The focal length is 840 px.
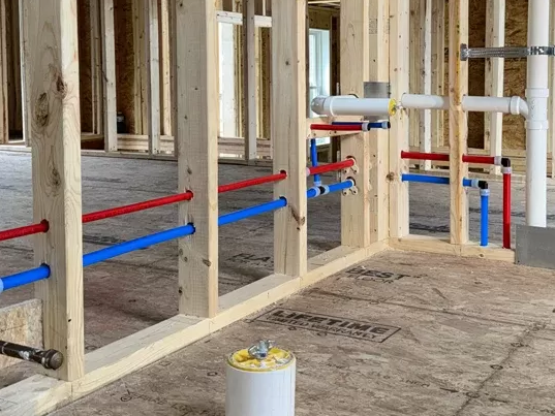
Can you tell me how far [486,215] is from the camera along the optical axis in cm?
409

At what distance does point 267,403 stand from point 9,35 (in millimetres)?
10690

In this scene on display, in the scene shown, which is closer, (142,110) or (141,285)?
(141,285)

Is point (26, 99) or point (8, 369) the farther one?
point (26, 99)

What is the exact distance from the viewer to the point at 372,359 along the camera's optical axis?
2.70 m

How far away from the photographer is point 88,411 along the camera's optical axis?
232 centimetres

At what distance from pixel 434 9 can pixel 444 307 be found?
5.80 meters

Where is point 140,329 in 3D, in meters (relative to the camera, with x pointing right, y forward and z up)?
(-0.49, 3.06, -0.44)

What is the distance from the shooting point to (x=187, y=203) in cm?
299

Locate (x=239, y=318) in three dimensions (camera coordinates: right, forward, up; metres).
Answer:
(-0.14, 3.17, -0.42)

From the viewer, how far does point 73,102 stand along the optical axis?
90.1 inches

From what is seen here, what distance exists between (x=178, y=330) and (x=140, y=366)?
0.80 ft

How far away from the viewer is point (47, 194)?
232cm

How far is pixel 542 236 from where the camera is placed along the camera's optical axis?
12.7 feet

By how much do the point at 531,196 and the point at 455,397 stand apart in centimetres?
177

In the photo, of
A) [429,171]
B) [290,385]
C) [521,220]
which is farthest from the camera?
[429,171]

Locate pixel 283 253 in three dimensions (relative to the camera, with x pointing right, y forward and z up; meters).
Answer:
(0.03, 3.63, -0.20)

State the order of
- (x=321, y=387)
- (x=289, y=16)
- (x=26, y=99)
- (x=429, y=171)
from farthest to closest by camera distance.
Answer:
(x=26, y=99) → (x=429, y=171) → (x=289, y=16) → (x=321, y=387)

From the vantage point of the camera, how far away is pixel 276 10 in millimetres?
3496

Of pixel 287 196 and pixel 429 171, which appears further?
pixel 429 171

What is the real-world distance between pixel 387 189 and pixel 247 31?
4417 millimetres

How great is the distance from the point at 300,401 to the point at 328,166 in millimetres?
1720

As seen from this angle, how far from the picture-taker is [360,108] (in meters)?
3.85
